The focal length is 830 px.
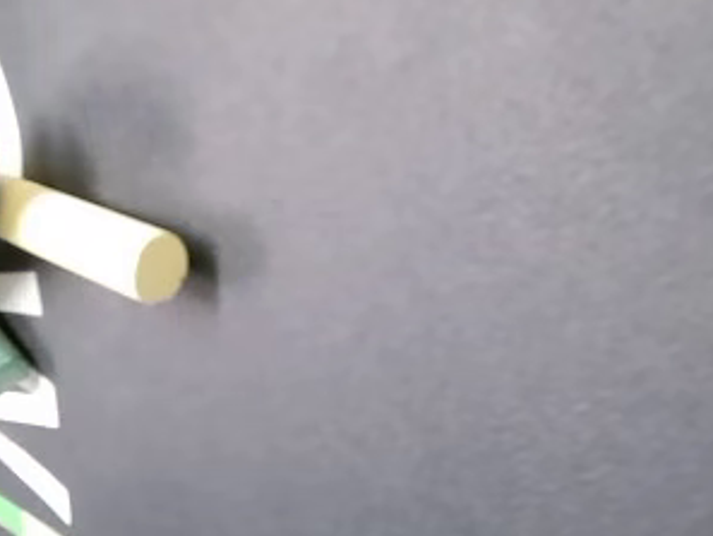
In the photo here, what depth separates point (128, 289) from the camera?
0.107m

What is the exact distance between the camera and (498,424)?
89 mm

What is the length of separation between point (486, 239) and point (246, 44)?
0.037 metres

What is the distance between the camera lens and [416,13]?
0.278 ft

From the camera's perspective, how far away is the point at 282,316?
0.105 meters

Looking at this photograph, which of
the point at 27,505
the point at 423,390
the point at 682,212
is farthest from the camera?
the point at 27,505

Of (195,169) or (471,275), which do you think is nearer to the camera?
(471,275)

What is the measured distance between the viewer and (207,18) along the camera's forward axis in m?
0.101

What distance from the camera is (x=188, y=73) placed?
105mm

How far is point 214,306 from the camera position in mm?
113

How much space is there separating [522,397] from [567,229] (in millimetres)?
18

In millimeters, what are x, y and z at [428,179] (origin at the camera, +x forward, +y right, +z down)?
(88, 7, -9)

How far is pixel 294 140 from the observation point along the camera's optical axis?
0.097 metres

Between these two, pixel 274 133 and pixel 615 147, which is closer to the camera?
pixel 615 147

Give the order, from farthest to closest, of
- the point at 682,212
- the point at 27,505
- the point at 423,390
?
the point at 27,505, the point at 423,390, the point at 682,212

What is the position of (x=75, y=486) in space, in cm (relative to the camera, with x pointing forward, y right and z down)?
(14.8, -5.2, 4.0)

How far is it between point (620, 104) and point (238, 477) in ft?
0.241

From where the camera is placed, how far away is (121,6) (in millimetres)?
110

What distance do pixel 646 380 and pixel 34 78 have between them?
3.79 inches

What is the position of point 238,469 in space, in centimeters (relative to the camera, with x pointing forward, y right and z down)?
(11.8, -1.7, 2.9)

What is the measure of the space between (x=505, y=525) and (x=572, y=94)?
0.151 ft

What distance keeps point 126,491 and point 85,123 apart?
2.41 inches
